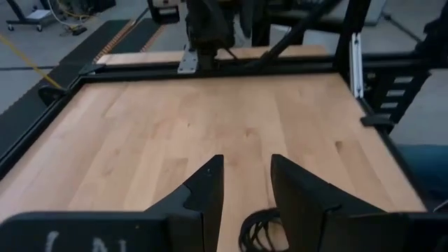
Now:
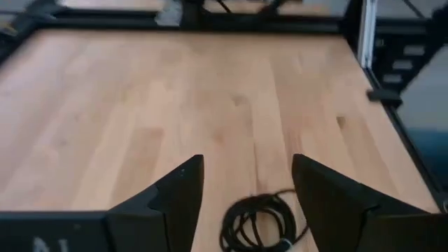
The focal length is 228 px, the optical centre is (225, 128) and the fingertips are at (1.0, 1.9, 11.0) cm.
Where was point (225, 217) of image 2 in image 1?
[243, 226]
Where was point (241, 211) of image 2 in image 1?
[256, 220]
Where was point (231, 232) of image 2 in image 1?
[248, 239]
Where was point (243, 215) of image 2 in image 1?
[258, 225]
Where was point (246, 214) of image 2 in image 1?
[259, 224]
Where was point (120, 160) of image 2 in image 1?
[154, 185]
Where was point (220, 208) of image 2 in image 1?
[238, 220]
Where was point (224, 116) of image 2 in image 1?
[238, 146]
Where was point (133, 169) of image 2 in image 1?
[165, 191]
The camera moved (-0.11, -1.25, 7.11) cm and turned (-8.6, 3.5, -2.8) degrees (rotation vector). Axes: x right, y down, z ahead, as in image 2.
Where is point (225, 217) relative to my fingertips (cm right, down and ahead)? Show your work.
In image 1: (243, 226)
Lens distortion: small
Without the rotation = (243, 226) rotated by (8.6, -3.5, 2.8) degrees = (225, 188)
Parallax in y = 188 - 217 = -29 px
Pixels from centre = 188 - 128 = 60 px
Depth = (focal length · move down - pixels from centre · move ahead) / parallax = (228 · (-1.25) - 60 · 7.11) / (-29) = (-285 - 426.6) / (-29) = -711.6 / (-29) = 24.5 cm
Right of the camera = (x - centre x) · depth / focal length = (225 - 225) · 24.5 / 228 = 0.0 cm
Down from the camera = (y - centre y) · depth / focal length = (217 - 128) · 24.5 / 228 = 9.6 cm
Offset = (right, down, depth) - fingertips = (0.0, 9.6, 24.5) - (1.0, 1.9, 11.0) = (-1.0, 7.7, 13.5) cm
Would closing now pinch that exact spot? no
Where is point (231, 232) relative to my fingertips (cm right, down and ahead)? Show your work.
In image 1: (248, 239)
Lens distortion: small
Without the rotation = (248, 239) rotated by (8.6, -3.5, 2.8) degrees = (229, 200)
Parallax in y = 200 - 232 = -32 px
Pixels from centre = 200 - 128 = 72 px
Depth = (focal length · move down - pixels from centre · move ahead) / parallax = (228 · (-1.25) - 72 · 7.11) / (-32) = (-285 - 511.92) / (-32) = -796.92 / (-32) = 24.9 cm
Right of the camera ≈ 0.6 cm
Down from the camera ≈ 11.5 cm
Offset = (right, down, depth) - fingertips = (0.6, 11.5, 24.9) - (1.0, 1.9, 11.0) = (-0.4, 9.6, 13.9) cm
Would closing now pinch that exact spot? no
